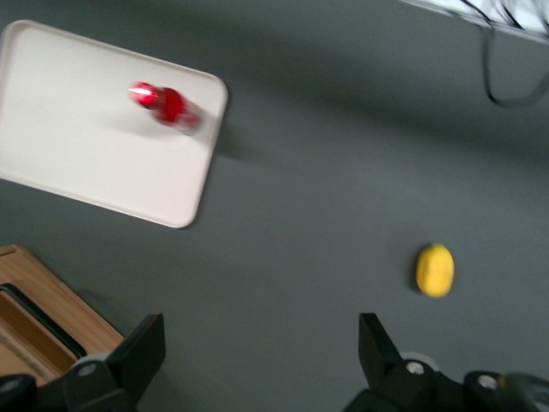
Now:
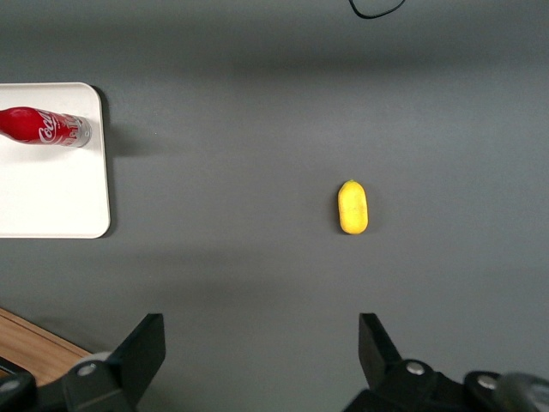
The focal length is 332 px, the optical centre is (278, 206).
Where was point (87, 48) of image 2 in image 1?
[228, 44]
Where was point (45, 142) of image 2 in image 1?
[174, 126]
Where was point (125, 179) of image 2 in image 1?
[222, 179]
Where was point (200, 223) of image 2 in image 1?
[282, 243]
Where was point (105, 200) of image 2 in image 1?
[195, 193]
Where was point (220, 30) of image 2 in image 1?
[360, 69]
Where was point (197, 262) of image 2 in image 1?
[266, 279]
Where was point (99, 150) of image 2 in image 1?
[206, 144]
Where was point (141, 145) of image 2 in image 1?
[248, 151]
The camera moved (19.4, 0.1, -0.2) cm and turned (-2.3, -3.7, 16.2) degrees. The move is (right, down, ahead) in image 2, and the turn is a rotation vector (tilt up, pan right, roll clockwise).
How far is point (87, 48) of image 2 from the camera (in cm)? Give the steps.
Same point in image 1: (228, 44)
Lens distortion: small
With the camera's turn undone = (228, 44) rotated by (2.3, 3.7, -16.2) degrees = (203, 47)
Parallax in x = 203 − 87 = 116 px
Pixels from centre = 203 − 278 = -75 px
Depth = (focal length × move right − pixels from centre × move ahead) / parallax = (332 × 19.4 − (-75) × (-0.2)) / 116 = (6440.8 − 15) / 116 = 6425.8 / 116 = 55.4 cm
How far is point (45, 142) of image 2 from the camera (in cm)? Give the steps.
Same point in image 1: (174, 126)
Lens distortion: small
With the camera's turn undone = (174, 126) rotated by (2.3, 3.7, -16.2) degrees = (176, 143)
Parallax in x = 176 − 45 = 131 px
Pixels from centre = 176 − 278 = -102 px
Depth = (focal length × move right − pixels from centre × move ahead) / parallax = (332 × 19.4 − (-102) × (-0.2)) / 131 = (6440.8 − 20.4) / 131 = 6420.4 / 131 = 49.0 cm
